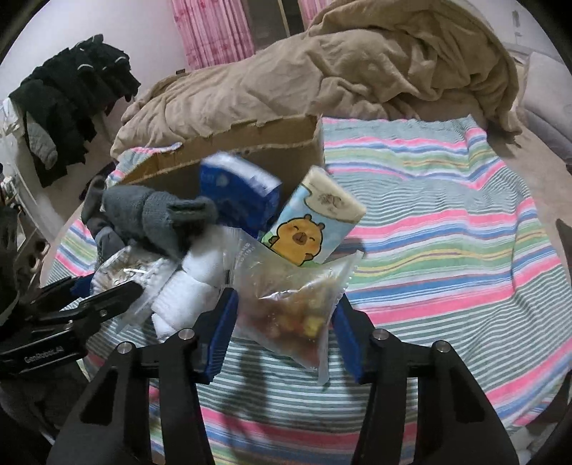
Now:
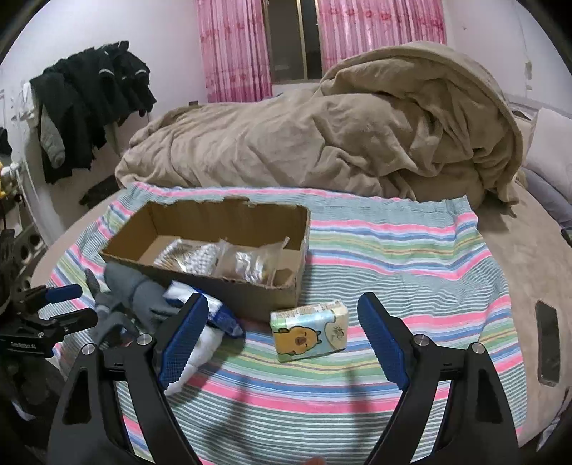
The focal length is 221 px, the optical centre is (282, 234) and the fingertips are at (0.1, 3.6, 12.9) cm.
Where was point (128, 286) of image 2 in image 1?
[134, 202]
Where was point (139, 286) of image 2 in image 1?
[148, 198]
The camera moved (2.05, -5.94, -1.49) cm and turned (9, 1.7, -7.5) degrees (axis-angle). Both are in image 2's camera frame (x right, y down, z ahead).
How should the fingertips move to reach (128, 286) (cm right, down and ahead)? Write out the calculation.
Match in image 1: (134, 202)
Lens distortion: too large to triangulate
Estimated depth ≈ 16.1 cm
Right of the camera ≈ -14.1 cm
Down from the camera ≈ 4.7 cm
Offset = (right, down, depth) - fingertips = (-14.1, 4.7, 16.1) - (0.1, 3.6, 12.9) = (-14.2, 1.1, 3.2) cm
If I closed now, would that point be between the fingertips? no
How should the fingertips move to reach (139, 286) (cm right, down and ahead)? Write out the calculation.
Match in image 1: (148, 198)
Lens distortion: too large to triangulate
Estimated depth ≈ 16.3 cm
Right of the camera ≈ -12.8 cm
Down from the camera ≈ 4.6 cm
Offset = (right, down, depth) - fingertips = (-12.8, 4.6, 16.3) - (0.1, 3.6, 12.9) = (-12.9, 1.0, 3.4) cm
If I closed now, would that point be between the fingertips? no
